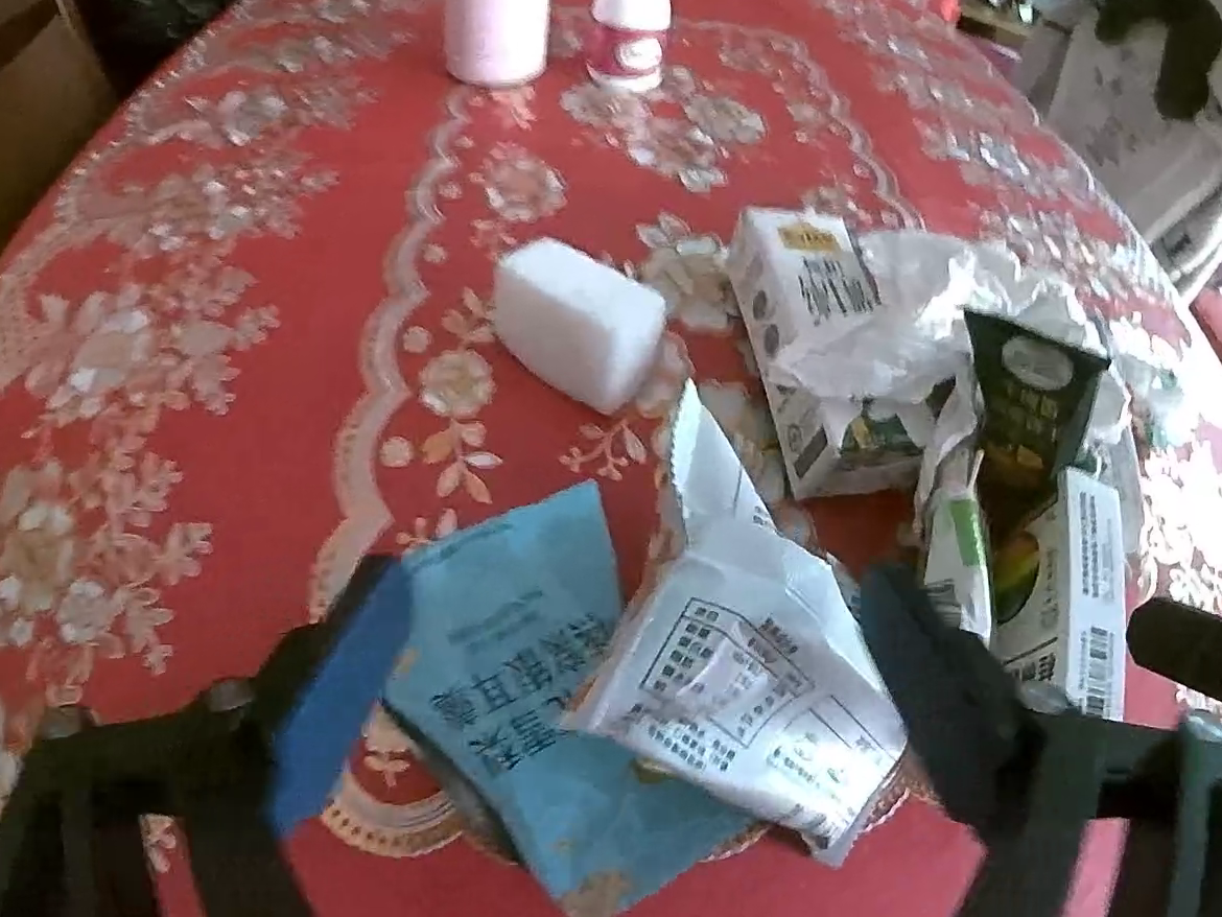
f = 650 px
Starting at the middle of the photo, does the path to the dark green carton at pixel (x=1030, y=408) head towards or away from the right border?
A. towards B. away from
A. towards

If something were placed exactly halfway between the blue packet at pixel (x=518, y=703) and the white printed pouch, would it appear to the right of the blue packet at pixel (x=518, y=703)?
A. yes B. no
A. yes

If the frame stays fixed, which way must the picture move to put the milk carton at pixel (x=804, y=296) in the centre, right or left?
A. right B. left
B. left

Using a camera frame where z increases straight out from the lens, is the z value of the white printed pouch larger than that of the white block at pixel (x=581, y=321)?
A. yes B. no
B. no

